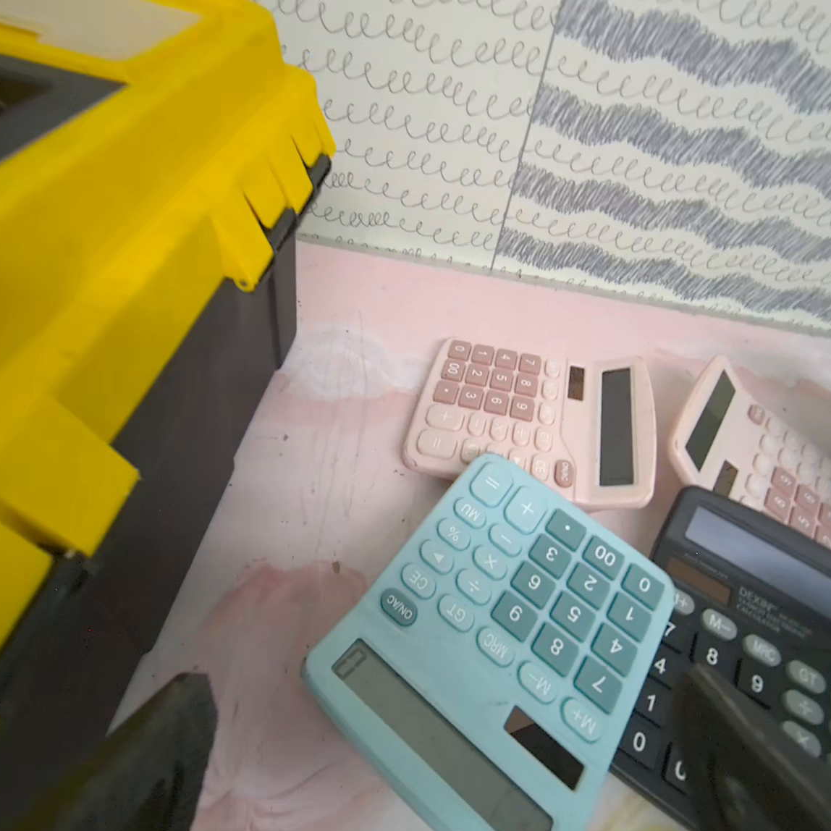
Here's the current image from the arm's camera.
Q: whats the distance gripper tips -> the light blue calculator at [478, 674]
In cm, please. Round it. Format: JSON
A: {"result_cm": 12}
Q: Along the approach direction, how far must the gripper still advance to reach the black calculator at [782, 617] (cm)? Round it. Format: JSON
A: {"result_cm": 12}
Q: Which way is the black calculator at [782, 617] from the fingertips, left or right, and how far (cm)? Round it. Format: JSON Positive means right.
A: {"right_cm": 18}
